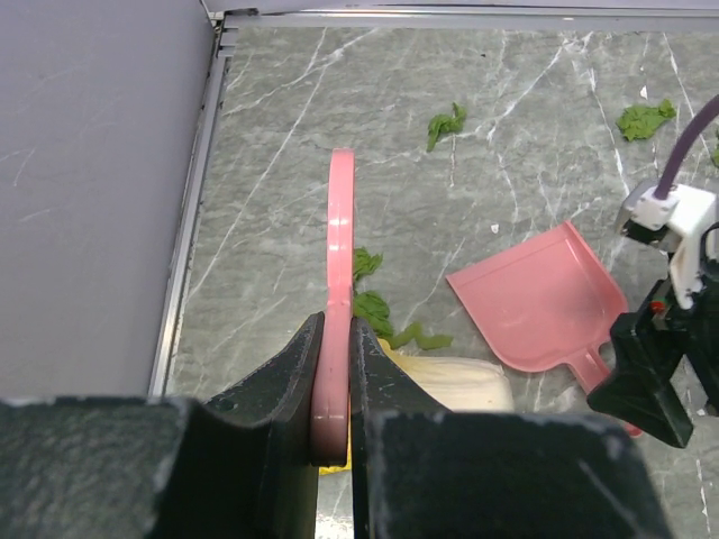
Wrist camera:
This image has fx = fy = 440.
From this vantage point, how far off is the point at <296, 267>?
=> Approximately 0.472 m.
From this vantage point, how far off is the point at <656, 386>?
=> Approximately 0.288 m.
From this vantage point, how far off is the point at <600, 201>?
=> Approximately 0.475 m.
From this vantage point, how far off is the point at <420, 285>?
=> Approximately 0.459 m.
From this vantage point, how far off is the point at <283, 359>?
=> Approximately 0.097 m.
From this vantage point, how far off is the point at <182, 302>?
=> Approximately 0.470 m.
